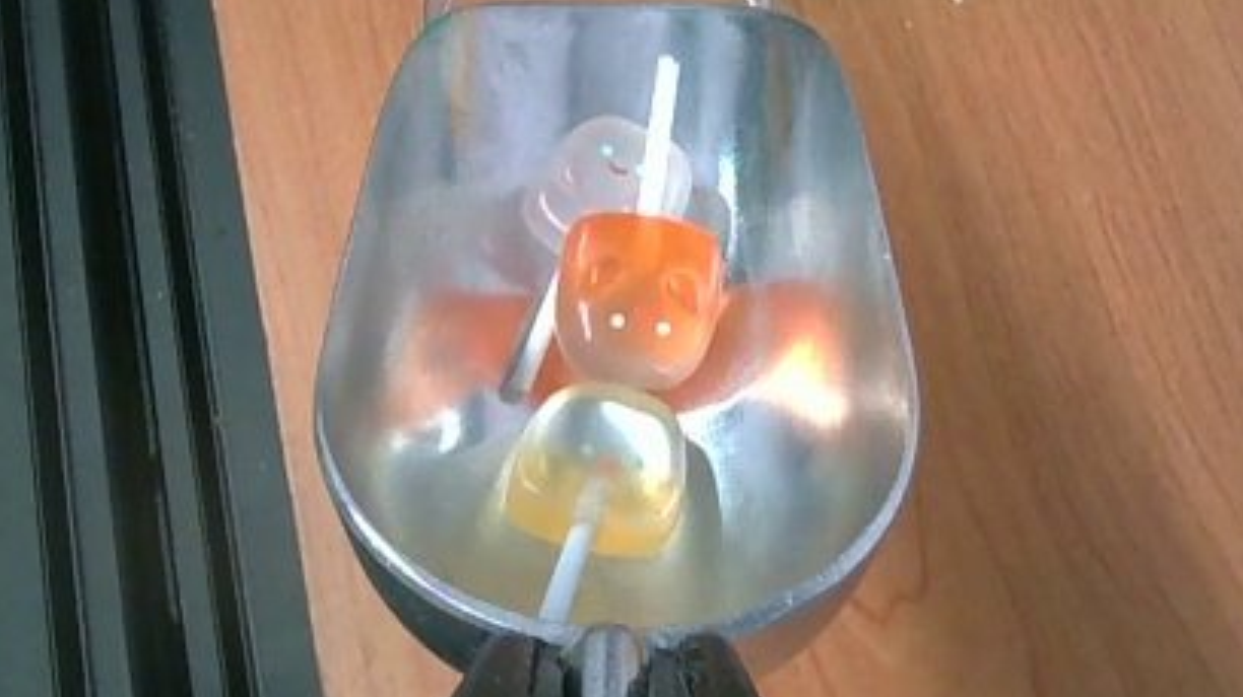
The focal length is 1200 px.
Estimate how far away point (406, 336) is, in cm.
12.3
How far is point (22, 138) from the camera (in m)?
0.332
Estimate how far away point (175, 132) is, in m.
0.337
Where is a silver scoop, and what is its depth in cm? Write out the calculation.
Position in the image: (802, 403)
Edges: (354, 547), (917, 429)
Span in the image = sqrt((917 - 354)^2 + (547 - 429)^2) = 575 px
Real span ≈ 5.3 cm
Depth = focal length * real span / span in the image = 1200 * 5.3 / 575 = 11.1 cm
